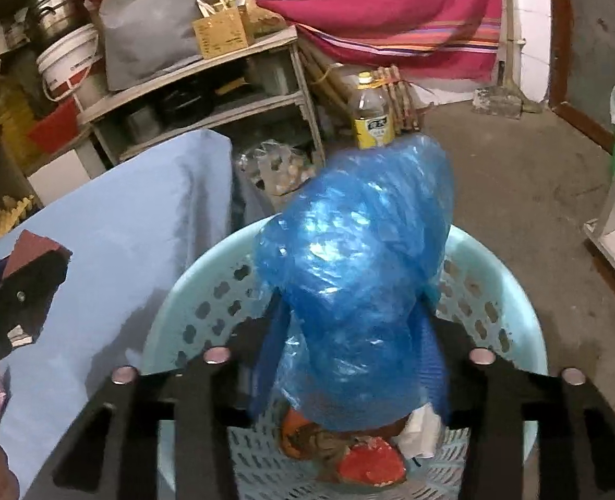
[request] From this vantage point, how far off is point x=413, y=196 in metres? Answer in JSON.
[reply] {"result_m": 0.113}
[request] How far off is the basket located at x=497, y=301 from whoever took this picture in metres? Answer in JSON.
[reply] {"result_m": 0.181}
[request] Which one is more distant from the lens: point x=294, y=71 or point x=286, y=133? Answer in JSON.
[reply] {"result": "point x=286, y=133"}
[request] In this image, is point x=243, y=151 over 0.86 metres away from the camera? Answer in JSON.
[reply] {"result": true}
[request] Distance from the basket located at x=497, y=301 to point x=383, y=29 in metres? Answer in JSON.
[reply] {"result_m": 1.282}
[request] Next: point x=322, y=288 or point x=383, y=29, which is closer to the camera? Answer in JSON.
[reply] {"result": "point x=322, y=288"}
